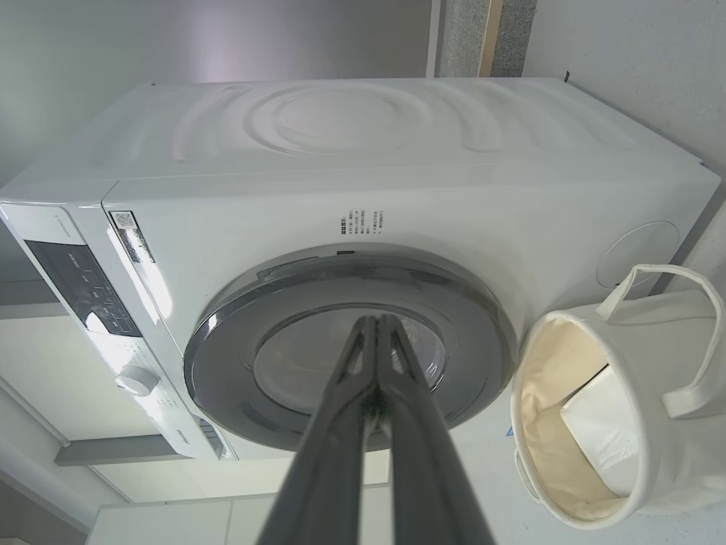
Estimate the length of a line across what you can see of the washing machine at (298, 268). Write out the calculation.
Physical size ≈ 81.1 cm
Edge pixels: (42, 275), (669, 260)
Apparent size = √((669 - 42)² + (275 - 260)²) = 627 px
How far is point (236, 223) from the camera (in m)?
0.399
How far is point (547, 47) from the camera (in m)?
0.804
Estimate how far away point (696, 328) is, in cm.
41.6
